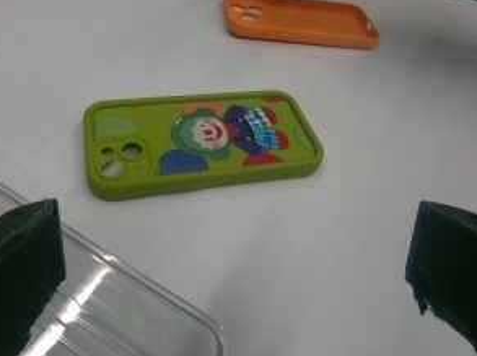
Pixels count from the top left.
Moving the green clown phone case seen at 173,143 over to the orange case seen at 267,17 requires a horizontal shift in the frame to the right.
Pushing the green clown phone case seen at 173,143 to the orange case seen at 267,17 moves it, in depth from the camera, farther
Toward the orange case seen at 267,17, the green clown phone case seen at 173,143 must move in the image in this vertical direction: up.
